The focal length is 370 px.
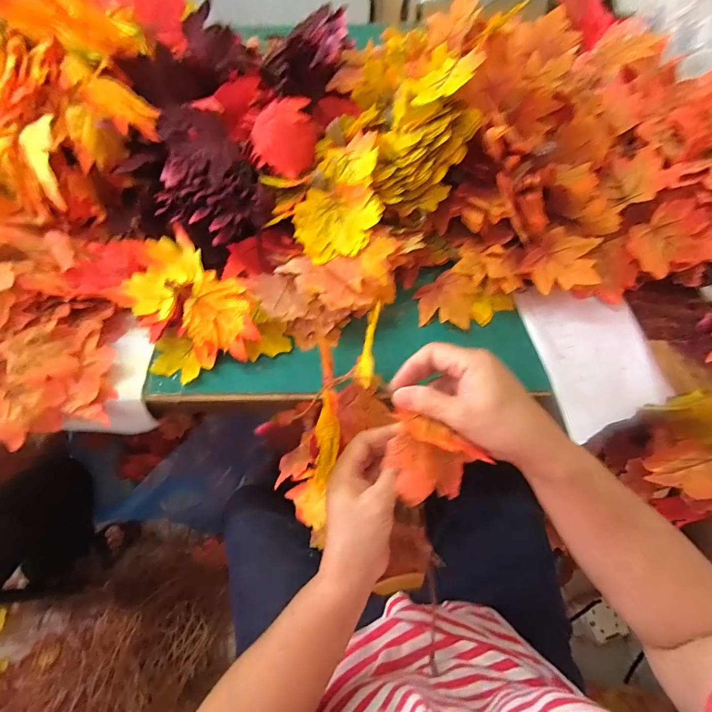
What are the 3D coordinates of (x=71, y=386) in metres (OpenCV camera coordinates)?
(-0.319, 0.034, 0.413)

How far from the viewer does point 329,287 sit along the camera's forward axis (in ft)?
1.409

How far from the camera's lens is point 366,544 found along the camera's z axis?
279mm

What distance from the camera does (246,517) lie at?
585 millimetres

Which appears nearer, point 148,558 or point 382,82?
point 382,82

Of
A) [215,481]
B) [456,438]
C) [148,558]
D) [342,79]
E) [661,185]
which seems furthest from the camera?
[148,558]

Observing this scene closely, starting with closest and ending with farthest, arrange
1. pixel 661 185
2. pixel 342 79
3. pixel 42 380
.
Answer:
pixel 42 380 < pixel 661 185 < pixel 342 79

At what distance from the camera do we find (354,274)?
42.5 centimetres

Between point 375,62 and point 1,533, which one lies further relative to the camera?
point 1,533

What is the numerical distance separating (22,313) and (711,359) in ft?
2.581

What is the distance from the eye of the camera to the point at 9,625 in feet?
3.007

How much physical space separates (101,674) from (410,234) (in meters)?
1.027

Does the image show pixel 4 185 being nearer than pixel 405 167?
No

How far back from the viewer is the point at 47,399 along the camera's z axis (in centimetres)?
41.4

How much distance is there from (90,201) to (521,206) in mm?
544

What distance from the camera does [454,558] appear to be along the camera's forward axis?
1.873 ft

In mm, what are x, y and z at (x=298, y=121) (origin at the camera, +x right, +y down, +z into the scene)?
(-70, -288, 452)

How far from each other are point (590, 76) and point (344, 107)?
364 mm

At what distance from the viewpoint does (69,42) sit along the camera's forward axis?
42.7 centimetres

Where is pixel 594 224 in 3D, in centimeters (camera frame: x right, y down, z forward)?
(28.5, -15.8, 44.1)

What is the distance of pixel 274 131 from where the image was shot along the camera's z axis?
442 mm

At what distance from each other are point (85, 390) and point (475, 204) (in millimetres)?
509

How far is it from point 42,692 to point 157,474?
0.513m
